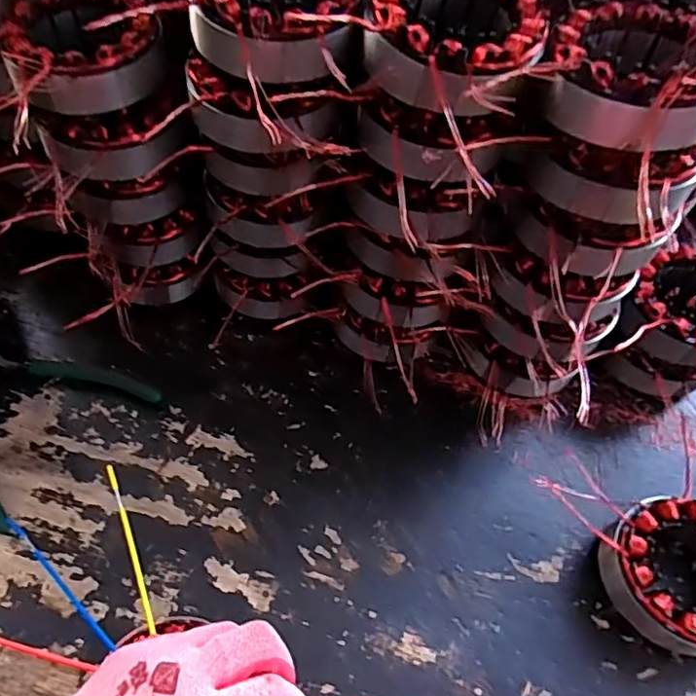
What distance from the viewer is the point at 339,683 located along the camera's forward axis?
31.5 cm

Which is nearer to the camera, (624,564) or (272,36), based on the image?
(272,36)

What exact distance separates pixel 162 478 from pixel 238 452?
55 millimetres

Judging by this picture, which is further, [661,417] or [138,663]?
[661,417]

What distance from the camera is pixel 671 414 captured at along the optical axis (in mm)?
456

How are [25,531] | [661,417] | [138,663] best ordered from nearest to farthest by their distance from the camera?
[138,663] < [25,531] < [661,417]

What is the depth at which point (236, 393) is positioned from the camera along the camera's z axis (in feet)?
1.372

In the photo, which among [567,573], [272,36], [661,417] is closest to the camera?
[272,36]

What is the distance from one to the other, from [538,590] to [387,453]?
0.127 meters

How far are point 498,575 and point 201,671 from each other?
212 mm

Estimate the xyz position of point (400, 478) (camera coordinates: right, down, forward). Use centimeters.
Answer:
(3.5, 9.1, 40.1)

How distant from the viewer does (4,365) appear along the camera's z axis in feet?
1.274

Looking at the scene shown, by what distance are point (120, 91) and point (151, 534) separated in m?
0.262

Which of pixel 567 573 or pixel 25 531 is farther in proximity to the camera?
pixel 567 573

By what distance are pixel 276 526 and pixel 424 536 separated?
9.7 cm

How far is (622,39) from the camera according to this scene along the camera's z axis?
0.327 meters

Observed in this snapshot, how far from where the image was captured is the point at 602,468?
0.426 meters

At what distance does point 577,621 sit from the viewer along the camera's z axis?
0.363 meters

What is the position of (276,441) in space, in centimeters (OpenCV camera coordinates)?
(-5.0, 6.6, 39.9)

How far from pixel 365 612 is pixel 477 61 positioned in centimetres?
29.9

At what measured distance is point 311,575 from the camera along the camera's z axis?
349mm

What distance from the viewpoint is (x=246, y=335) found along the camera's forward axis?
1.482ft

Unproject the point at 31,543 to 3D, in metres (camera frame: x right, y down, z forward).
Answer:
(-0.194, 0.120, 0.328)
